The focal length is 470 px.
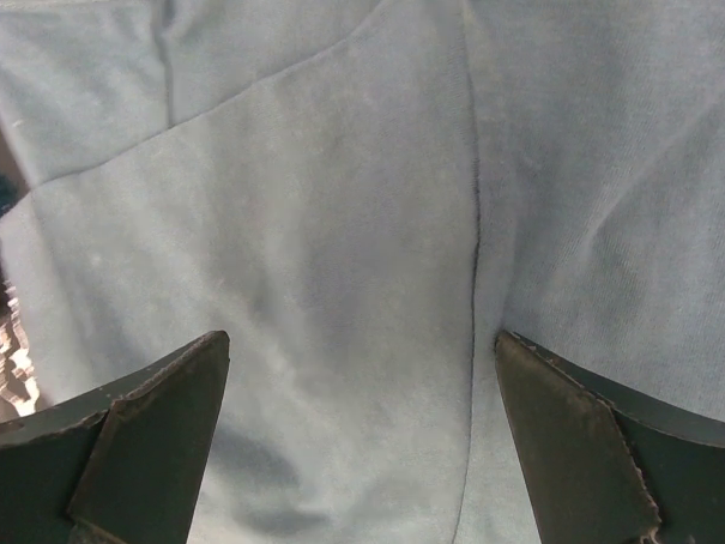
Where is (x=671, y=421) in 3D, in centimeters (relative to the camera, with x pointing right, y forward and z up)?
(5.2, 7.7, -2.5)

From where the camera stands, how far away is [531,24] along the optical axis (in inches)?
5.16

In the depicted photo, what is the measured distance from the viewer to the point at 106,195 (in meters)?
0.188

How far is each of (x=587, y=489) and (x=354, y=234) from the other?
102 mm

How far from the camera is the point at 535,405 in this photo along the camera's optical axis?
0.116 metres

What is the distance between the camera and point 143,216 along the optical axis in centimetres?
18.5

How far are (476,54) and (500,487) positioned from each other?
147mm

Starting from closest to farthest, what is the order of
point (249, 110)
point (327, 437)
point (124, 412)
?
point (124, 412) → point (249, 110) → point (327, 437)

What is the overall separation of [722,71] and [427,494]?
0.539 ft

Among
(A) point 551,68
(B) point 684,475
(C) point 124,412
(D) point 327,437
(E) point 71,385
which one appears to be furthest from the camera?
(E) point 71,385

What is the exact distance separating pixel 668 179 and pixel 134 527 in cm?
15.3

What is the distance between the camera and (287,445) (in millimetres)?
192

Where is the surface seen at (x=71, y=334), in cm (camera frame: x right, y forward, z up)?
(-13.4, 21.4, -2.9)

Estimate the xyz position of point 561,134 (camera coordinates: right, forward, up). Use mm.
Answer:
(57, 134, 39)

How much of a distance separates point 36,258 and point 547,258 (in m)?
0.211

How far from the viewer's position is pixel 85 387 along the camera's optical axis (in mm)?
219

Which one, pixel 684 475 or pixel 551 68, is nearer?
pixel 684 475

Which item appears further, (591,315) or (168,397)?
(591,315)

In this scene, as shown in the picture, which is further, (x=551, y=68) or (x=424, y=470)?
(x=424, y=470)

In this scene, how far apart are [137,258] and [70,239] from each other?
0.035 m

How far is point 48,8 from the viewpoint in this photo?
175 millimetres

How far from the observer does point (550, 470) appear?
106mm

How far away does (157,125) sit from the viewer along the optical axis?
0.569 feet
